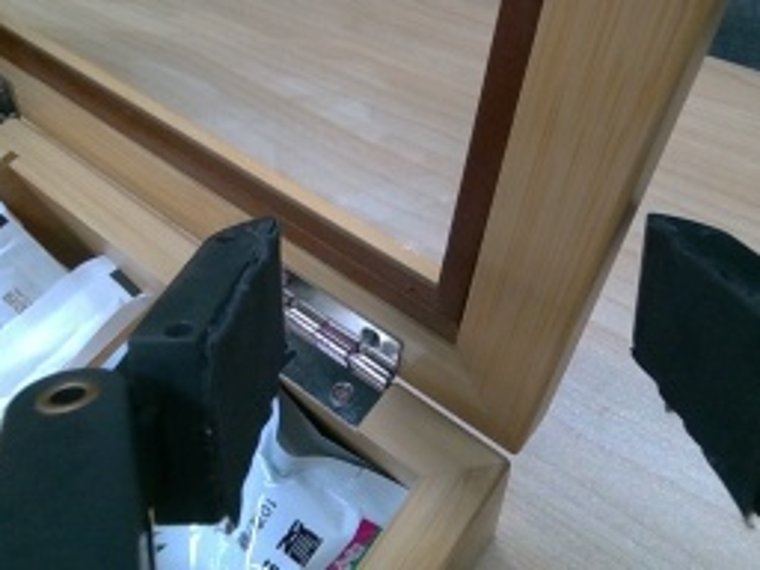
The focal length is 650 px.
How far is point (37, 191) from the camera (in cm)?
16.9
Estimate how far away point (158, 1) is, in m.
0.334
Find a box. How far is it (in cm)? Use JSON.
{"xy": [547, 72], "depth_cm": 8.2}
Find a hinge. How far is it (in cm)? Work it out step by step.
Pixel: (342, 354)
Edges: (301, 385), (349, 313)
Apparent span = √((349 − 301)² + (385 − 313)²) = 87 px
Physical span ≈ 1.8 cm
Distance from the camera = focal length × physical span / apparent span = 650 × 1.8 / 87 = 13.4 cm
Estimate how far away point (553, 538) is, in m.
0.176
